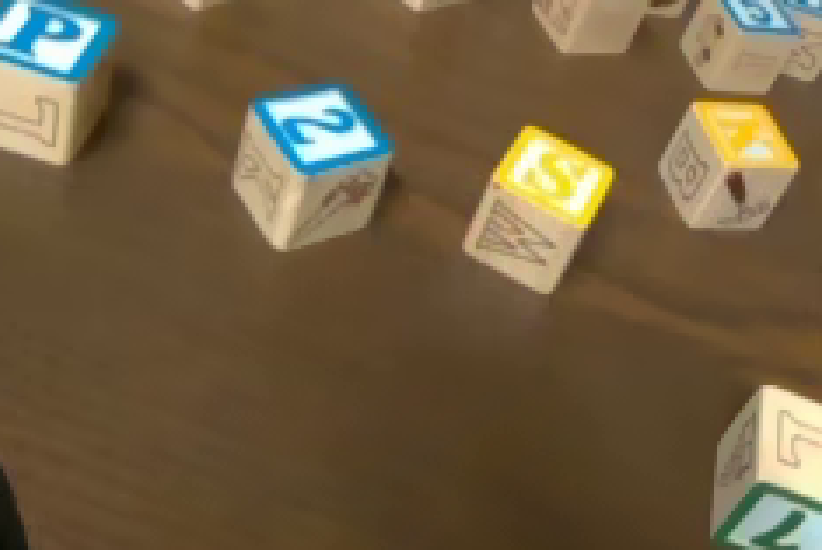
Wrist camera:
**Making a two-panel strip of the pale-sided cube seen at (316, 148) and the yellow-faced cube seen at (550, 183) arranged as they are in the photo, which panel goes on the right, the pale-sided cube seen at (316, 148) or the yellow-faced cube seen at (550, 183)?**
The yellow-faced cube.

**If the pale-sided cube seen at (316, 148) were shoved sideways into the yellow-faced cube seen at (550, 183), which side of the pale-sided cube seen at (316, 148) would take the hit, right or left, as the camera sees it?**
Right.

